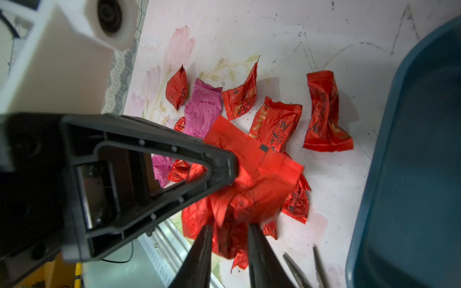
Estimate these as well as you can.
The red tea bag seen at [176, 92] is where the red sachet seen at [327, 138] has to end up. Which way does it move, left or right?
A: left B: right
A
quick depth q: does the red tea bag seen at [176, 92] need to go farther from the cam or closer to the cam to get to the red sachet?
A: closer B: farther
A
So the gripper's too far from the red tea bag seen at [176, 92] — which way should it move in the image, up or down?
A: up B: down
A
The red sachet stays where it is. Does the red tea bag seen at [176, 92] need to move up or down in the image to get there?
A: up B: down
B
